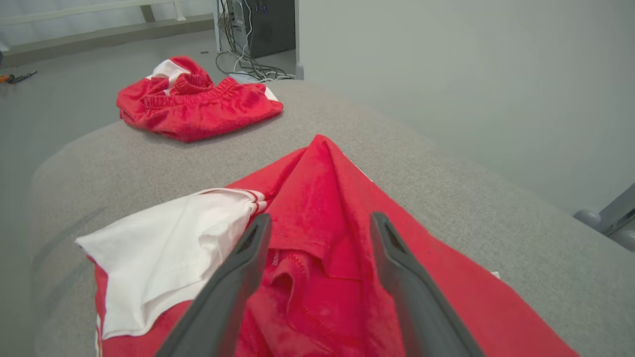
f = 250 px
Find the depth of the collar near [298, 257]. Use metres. 0.148m
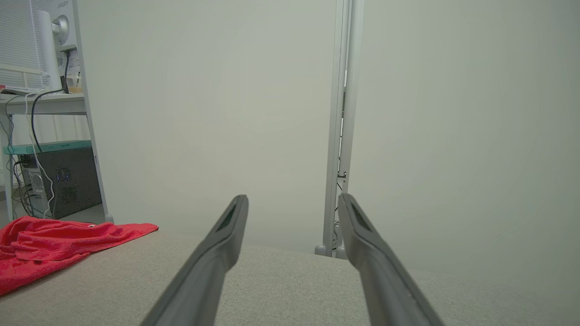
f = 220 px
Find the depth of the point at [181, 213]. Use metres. 0.844m
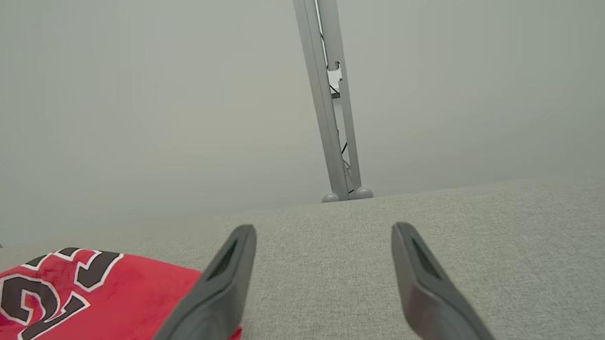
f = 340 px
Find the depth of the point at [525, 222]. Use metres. 0.302m
